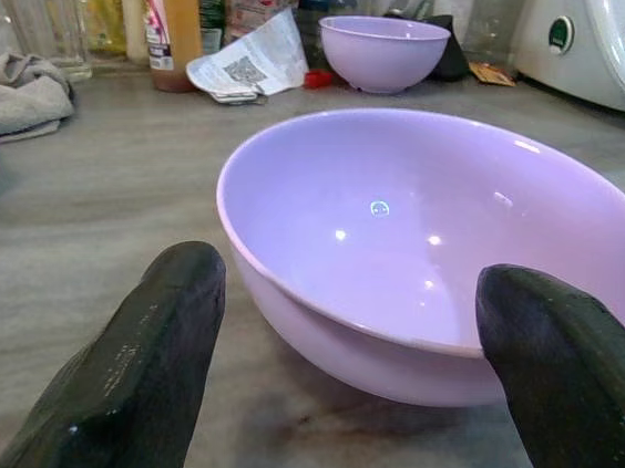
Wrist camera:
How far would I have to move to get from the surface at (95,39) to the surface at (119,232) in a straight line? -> Best guess: 39.2 cm.
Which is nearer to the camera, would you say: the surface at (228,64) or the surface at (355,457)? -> Should be the surface at (355,457).
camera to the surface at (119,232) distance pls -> Depth: 23.3 cm.
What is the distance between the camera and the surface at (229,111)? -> That's 41.1 cm.
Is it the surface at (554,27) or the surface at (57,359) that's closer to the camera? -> The surface at (57,359) is the nearer one.
